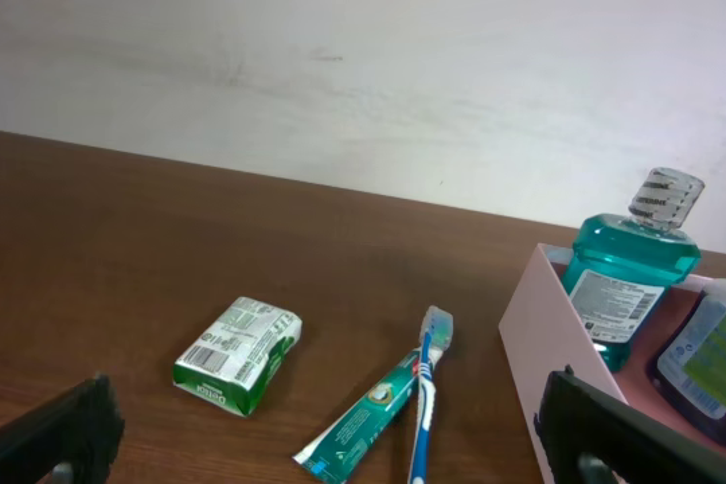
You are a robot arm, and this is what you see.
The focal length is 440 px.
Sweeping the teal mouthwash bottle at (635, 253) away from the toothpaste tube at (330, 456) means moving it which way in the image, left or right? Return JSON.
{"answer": "right"}
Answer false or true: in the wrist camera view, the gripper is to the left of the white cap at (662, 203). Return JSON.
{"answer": "true"}
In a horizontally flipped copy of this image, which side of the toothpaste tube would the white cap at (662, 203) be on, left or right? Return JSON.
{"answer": "left"}
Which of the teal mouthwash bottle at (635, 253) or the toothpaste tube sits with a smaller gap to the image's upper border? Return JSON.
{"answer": "the teal mouthwash bottle"}
